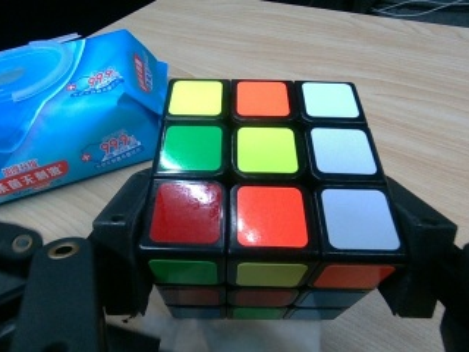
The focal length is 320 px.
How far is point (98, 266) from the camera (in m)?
0.063
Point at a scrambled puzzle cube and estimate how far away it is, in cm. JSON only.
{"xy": [267, 198], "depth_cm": 7.5}
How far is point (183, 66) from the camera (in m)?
0.354
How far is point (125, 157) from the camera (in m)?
0.242
